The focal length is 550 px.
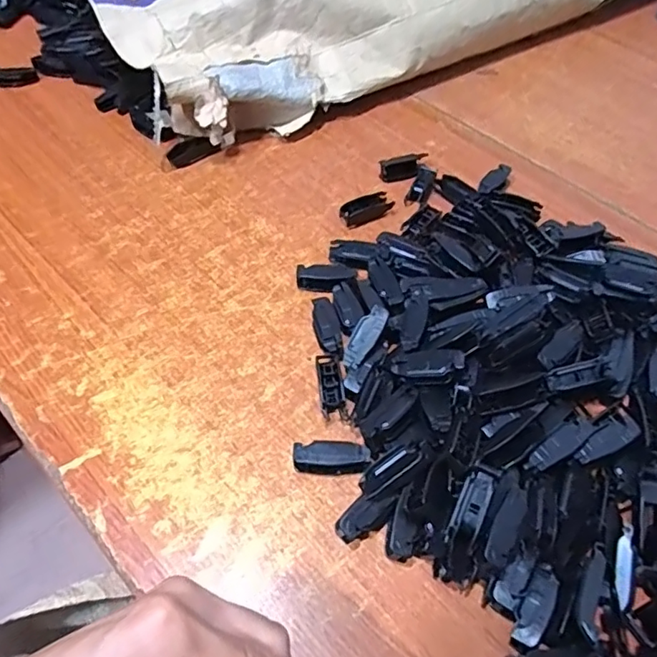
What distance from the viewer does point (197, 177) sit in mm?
521

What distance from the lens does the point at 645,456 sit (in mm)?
347

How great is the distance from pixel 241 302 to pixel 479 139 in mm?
313

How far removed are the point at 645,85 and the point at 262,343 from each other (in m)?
0.550

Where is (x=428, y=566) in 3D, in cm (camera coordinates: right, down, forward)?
(5.9, 14.1, 32.5)

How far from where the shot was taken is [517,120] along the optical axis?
1.927 feet

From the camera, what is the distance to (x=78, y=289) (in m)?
0.438

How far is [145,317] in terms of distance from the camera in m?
0.424

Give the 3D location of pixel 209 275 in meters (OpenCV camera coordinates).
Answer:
(-0.098, -0.044, 0.452)

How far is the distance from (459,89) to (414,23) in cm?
8.9

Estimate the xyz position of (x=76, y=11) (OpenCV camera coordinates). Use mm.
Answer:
(-300, -378, 654)

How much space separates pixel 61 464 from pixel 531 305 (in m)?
0.334

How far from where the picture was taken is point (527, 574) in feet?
1.011

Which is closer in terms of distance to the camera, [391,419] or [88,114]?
[391,419]

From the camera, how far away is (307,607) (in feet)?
1.019

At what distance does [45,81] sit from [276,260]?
365 millimetres

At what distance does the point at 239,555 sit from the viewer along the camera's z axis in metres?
0.326

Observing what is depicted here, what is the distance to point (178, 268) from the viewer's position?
455 millimetres

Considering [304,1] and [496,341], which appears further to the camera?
[304,1]

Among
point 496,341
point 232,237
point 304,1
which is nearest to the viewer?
point 496,341

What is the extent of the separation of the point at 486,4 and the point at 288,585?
0.595m

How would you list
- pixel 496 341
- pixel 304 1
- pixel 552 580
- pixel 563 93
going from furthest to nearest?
pixel 563 93, pixel 304 1, pixel 496 341, pixel 552 580

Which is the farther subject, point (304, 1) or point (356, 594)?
point (304, 1)
